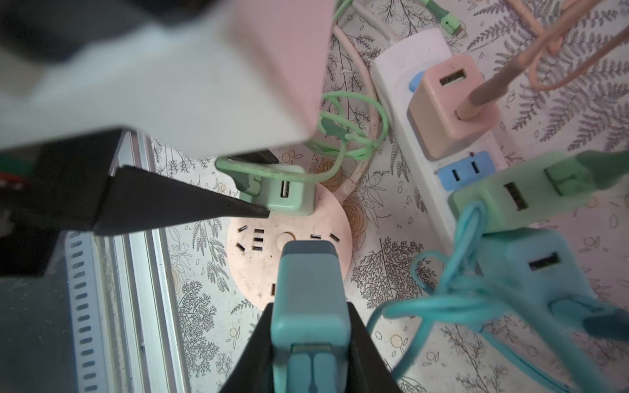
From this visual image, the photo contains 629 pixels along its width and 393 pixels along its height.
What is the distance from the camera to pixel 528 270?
0.099m

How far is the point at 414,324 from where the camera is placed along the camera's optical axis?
17.3 centimetres

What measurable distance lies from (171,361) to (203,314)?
2.17 inches

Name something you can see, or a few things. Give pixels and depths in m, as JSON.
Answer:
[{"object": "teal adapter", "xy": [308, 272], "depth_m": 0.085}]

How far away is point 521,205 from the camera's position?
0.336ft

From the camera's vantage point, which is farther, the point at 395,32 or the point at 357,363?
the point at 395,32

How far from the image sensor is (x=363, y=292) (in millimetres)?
183

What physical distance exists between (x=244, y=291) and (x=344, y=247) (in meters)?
0.084

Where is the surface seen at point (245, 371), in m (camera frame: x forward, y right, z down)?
(0.061, -0.018, 0.047)

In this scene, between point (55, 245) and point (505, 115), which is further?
point (505, 115)

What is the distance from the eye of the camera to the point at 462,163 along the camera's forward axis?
0.486ft

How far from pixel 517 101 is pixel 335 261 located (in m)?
0.194

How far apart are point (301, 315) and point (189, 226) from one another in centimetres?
19.8

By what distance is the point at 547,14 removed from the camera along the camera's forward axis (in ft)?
0.564

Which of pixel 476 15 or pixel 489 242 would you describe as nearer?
pixel 489 242

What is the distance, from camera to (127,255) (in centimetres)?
23.8

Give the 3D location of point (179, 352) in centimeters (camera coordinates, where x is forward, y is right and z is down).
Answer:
(21.5, -12.9, 14.8)

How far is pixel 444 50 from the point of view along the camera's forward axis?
0.158 m
